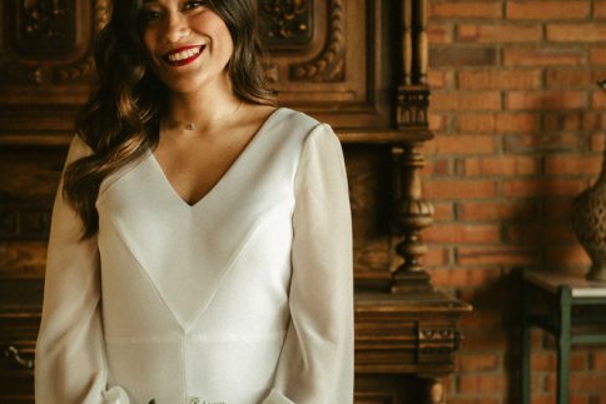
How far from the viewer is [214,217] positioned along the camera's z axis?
5.70 feet

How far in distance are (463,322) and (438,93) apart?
79 centimetres

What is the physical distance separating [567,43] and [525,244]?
0.70m

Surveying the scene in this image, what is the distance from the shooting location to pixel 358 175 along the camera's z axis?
3272 mm

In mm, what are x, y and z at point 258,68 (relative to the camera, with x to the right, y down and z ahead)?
(-88, -261, 1929)

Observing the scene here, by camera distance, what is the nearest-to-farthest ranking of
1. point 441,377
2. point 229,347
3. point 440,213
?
point 229,347 → point 441,377 → point 440,213

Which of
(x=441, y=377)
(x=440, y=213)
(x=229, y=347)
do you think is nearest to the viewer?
(x=229, y=347)

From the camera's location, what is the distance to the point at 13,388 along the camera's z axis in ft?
9.11

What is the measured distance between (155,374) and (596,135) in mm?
2215

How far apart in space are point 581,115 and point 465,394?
40.6 inches

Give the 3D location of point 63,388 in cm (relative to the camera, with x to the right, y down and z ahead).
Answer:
(-43, 34, 173)

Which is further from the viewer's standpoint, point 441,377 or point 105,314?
point 441,377

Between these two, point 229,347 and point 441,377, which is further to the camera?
point 441,377

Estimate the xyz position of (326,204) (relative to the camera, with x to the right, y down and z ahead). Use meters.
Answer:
(0.04, 0.00, 1.75)

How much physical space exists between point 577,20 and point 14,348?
215 centimetres

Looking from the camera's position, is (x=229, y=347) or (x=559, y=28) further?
(x=559, y=28)

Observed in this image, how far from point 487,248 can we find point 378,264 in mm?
432

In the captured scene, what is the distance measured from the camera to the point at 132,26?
1.81 metres

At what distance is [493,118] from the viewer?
3435 mm

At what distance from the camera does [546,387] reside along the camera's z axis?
3.50 meters

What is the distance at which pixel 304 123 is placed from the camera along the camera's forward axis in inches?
71.8

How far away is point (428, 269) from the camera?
343 cm

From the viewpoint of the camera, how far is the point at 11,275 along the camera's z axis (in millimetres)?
3130
